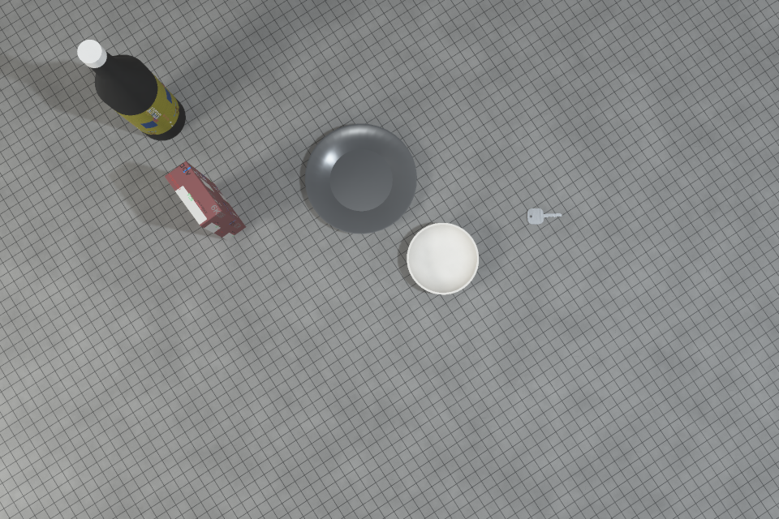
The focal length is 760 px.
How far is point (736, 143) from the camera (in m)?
1.225
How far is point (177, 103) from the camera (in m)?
1.182
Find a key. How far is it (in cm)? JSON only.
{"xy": [539, 216], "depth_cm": 121.1}
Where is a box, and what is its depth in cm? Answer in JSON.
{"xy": [204, 201], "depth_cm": 103.5}
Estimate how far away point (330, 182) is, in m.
1.214
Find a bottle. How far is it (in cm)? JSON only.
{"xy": [134, 92], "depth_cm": 102.2}
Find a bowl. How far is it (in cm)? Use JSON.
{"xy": [442, 259], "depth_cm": 120.4}
